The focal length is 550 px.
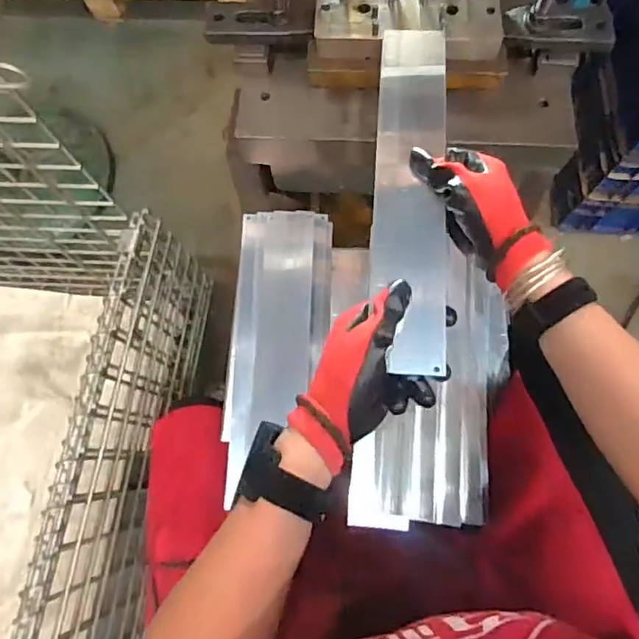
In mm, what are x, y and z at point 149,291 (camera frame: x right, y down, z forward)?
(-251, -49, 833)

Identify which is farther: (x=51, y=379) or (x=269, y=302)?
(x=51, y=379)

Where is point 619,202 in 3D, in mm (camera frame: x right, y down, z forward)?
(600, -237, 1043)

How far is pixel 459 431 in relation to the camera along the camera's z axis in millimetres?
582

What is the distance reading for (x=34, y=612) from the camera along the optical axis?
0.667 meters

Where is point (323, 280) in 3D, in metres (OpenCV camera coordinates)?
(0.006, -0.053, 0.668)

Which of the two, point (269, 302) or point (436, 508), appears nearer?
point (436, 508)

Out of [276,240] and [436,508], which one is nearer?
[436,508]

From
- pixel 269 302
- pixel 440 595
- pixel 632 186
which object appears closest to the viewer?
pixel 440 595

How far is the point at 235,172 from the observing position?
2.512ft

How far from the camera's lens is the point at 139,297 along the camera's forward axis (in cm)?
79.9

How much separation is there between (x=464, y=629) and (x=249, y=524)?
5.73 inches

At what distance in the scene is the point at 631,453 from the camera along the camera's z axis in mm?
384

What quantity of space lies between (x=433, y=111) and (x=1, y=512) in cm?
97.0

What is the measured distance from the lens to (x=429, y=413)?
23.39 inches

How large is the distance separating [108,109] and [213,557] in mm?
1253

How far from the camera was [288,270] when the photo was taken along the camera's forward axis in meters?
0.649

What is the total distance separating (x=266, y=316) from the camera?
65.1 centimetres

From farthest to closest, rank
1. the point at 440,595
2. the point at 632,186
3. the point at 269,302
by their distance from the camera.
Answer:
the point at 632,186 > the point at 269,302 > the point at 440,595

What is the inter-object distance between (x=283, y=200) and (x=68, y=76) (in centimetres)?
86.3

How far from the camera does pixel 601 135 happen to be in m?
0.957

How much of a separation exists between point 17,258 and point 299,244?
60.4cm

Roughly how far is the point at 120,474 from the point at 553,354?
0.621m
